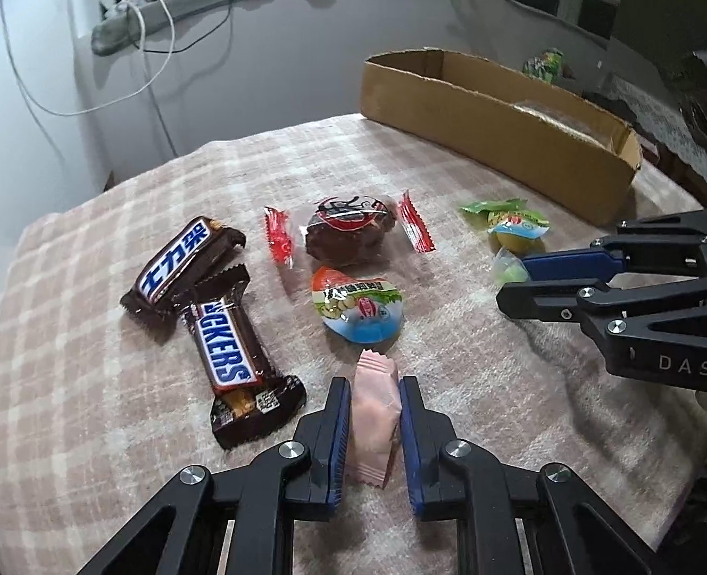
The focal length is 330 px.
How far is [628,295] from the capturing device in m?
0.087

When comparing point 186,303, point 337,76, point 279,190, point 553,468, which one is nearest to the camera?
point 553,468

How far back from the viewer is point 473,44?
63.4 cm

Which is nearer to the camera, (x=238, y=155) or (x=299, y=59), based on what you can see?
(x=238, y=155)

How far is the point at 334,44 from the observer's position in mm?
549

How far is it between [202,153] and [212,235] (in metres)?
0.142

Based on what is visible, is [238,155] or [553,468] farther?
[238,155]

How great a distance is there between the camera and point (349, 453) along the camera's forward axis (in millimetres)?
103

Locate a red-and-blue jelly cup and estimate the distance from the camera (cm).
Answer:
(361, 305), 13.6 cm

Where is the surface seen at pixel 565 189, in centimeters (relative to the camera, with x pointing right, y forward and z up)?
(16.1, 20.5, 7.8)

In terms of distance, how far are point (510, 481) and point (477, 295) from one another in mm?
112

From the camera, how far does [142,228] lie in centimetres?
19.8

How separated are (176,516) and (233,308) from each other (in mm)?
97

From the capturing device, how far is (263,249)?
7.16 inches

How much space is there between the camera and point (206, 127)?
1.900 feet

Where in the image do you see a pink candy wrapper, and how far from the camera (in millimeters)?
[375, 417], 106 millimeters

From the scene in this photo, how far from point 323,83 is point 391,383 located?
2.277 ft

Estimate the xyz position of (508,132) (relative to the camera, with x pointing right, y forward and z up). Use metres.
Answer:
(0.114, 0.207, 0.118)

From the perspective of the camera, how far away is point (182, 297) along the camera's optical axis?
0.496ft
